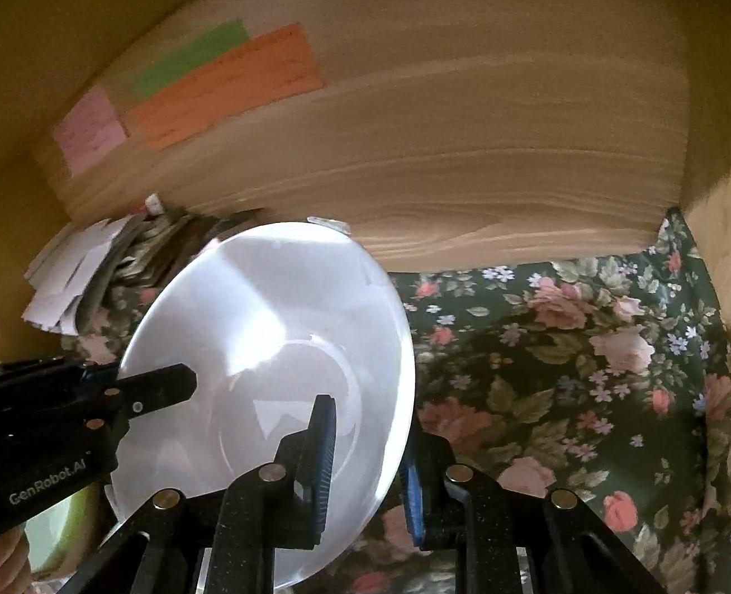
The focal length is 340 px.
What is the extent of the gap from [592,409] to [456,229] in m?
0.20

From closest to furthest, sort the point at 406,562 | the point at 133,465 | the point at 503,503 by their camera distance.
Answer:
the point at 503,503 < the point at 133,465 < the point at 406,562

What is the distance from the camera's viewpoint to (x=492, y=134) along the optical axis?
246mm

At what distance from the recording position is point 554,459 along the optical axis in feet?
0.59

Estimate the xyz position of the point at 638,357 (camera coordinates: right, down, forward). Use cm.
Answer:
(21.7, 4.3, 20.8)

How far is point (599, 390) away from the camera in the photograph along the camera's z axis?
0.20 metres

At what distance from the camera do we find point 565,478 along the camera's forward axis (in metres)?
0.17

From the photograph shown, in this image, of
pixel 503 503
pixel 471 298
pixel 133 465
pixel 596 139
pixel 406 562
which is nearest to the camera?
pixel 503 503

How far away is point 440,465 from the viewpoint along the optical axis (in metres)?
0.08

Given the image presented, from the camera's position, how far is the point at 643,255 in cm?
26.2

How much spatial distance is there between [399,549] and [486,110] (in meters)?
0.31

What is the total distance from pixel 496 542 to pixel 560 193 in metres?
0.29

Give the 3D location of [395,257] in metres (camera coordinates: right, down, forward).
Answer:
(0.030, -0.040, 0.351)

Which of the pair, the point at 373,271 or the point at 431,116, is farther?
the point at 431,116

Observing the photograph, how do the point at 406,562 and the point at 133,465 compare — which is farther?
the point at 406,562

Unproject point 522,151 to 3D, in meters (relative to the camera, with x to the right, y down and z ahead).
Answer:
(0.129, -0.123, 0.247)

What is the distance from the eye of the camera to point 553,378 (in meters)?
0.22

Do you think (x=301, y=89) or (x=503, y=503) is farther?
(x=301, y=89)

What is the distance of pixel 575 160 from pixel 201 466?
34.1cm

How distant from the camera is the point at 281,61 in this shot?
0.23m

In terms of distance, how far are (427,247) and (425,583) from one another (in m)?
0.29

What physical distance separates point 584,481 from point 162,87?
47.6 cm

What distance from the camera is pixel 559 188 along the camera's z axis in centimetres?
25.9
